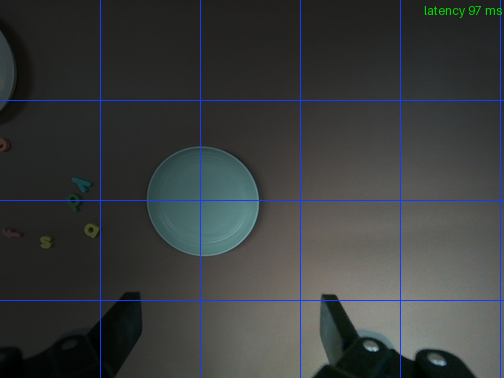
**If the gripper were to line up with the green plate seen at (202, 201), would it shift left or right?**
left

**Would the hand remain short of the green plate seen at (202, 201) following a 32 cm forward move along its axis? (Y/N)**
Y

